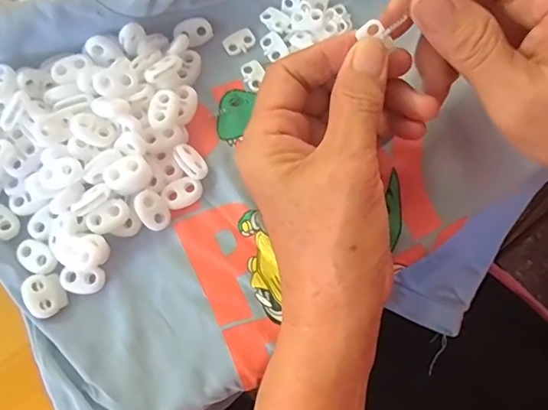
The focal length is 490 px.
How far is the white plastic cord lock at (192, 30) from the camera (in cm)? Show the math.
Edge pixels: (173, 32), (213, 32)
True size: about 2.3 cm
Size in pixels = 213 - 173 = 40 px
Depth = focal length * true size / size in pixels = 490 * 2.3 / 40 = 28.2 cm
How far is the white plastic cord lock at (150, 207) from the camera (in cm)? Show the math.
Edge pixels: (139, 192), (165, 228)
True size: about 2.3 cm
Size in pixels = sqrt((165 - 139)^2 + (228 - 192)^2) = 44 px
Depth = focal length * true size / size in pixels = 490 * 2.3 / 44 = 25.6 cm
